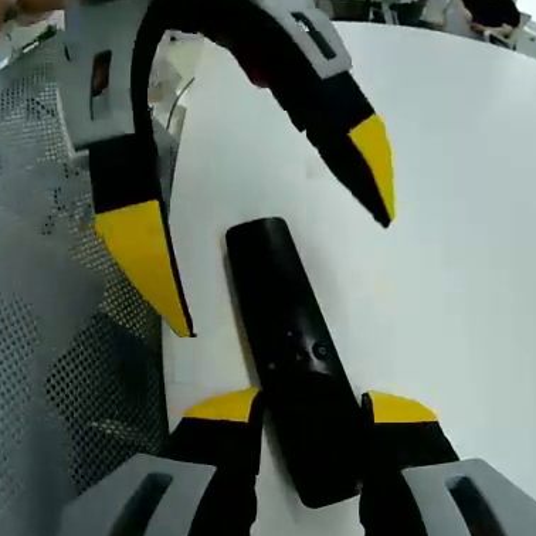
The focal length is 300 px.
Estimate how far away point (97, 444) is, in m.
0.097
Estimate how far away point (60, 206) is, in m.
0.133
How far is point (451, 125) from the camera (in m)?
0.271
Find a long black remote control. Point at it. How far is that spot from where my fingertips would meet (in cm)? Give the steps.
Where the fingertips would meet: pixel (333, 368), depth ≈ 12.8 cm
Long black remote control: pixel (311, 402), depth ≈ 10.7 cm
Ahead = object depth - fingertip depth = 10.7 - 12.8 = -2.1 cm
Right of the fingertips ≈ -1.0 cm
Down from the fingertips ≈ 0.6 cm
Distance = sqrt(ahead^2 + right^2 + down^2) = sqrt((-2.1)^2 + (-1.0)^2 + 0.6^2) = 2.4 cm
